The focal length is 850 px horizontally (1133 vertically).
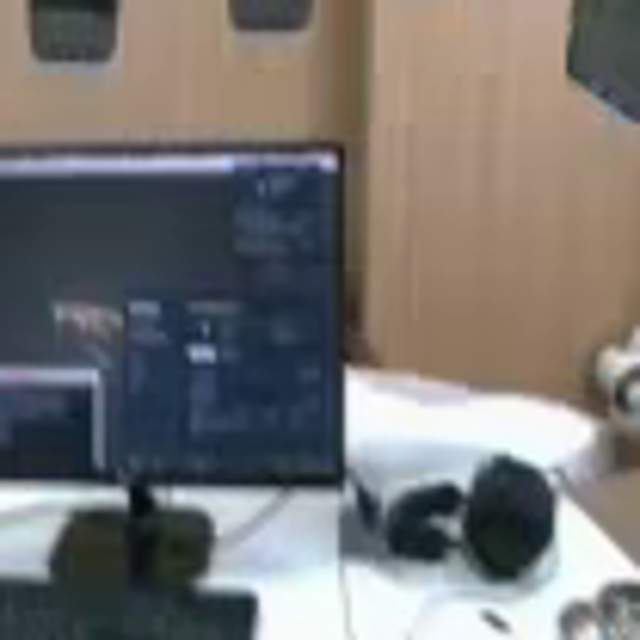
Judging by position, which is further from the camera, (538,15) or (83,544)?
(538,15)

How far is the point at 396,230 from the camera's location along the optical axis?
8.513 feet

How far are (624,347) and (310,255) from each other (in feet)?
6.46

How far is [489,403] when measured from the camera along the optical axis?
4.067 feet

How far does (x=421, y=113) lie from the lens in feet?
8.39

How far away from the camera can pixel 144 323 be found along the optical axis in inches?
40.76

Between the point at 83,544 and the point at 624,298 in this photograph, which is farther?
the point at 624,298

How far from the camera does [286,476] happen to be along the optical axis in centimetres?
104.8

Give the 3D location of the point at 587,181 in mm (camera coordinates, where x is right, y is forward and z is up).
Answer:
(816, 2675, 324)

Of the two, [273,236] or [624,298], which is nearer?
[273,236]

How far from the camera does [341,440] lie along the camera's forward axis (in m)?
1.05

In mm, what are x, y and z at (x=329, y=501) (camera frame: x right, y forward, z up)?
(11, 1235, -196)

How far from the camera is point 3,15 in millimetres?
2521

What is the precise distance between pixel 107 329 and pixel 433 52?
68.25 inches

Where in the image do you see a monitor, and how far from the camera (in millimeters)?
(138,304), 1034 millimeters

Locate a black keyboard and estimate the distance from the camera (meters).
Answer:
(58,636), 0.891 meters

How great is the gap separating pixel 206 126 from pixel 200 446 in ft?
5.77

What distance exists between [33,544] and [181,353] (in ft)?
0.92

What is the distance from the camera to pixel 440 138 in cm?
257.9
